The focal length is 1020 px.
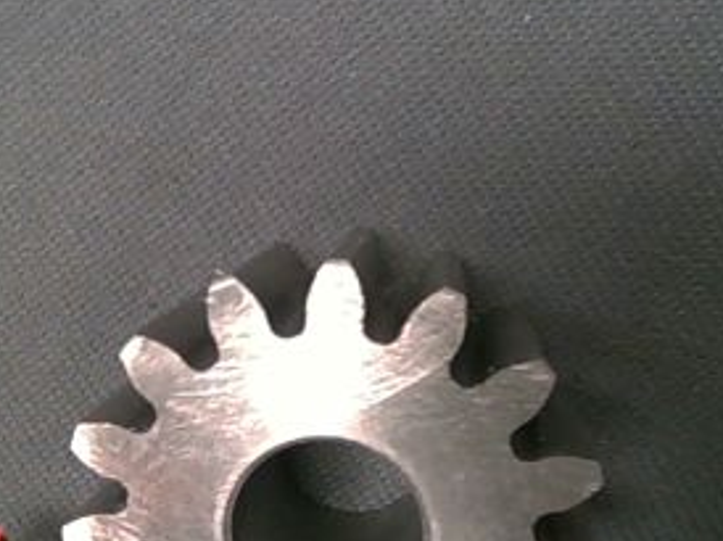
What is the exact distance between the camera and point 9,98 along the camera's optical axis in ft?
0.325

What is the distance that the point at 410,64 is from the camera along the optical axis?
0.096m

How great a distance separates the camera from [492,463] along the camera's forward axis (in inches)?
3.08

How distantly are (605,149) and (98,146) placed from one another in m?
0.048

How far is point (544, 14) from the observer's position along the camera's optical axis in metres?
0.095

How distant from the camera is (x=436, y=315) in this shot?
7.6cm

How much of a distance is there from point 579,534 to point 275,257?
38 mm

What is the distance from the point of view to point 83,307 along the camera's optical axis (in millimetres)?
101

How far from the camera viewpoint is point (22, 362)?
10.2cm

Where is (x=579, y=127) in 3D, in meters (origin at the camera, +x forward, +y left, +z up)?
(0.096, -0.020, 0.013)

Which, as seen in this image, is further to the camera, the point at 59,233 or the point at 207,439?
the point at 59,233

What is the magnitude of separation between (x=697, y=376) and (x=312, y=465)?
38 millimetres

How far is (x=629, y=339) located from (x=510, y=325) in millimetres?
14

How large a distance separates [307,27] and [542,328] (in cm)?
3.6

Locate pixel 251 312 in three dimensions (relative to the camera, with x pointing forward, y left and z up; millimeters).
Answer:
(77, 8, -3)

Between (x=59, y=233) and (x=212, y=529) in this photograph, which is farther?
(x=59, y=233)

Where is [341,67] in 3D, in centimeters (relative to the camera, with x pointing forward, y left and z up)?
(9.7, 0.2, 1.9)

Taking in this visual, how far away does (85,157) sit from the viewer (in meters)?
0.099

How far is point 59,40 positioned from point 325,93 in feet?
0.086

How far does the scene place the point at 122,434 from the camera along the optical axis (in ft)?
0.261
